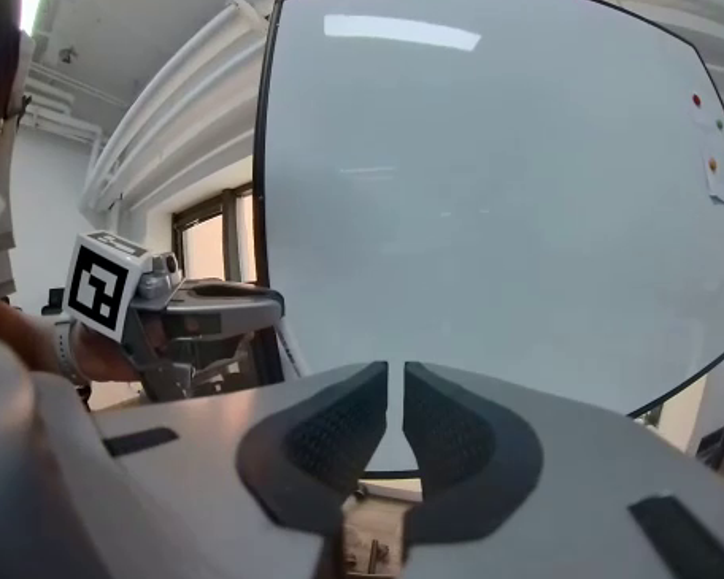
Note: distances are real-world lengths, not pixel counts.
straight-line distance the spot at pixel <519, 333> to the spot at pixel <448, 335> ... 0.100 m
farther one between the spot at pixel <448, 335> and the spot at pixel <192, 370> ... the spot at pixel <448, 335>
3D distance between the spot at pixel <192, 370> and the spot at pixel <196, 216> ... 2.033 m
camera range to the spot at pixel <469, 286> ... 0.287 m
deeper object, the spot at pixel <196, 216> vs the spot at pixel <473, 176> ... the spot at pixel <196, 216>
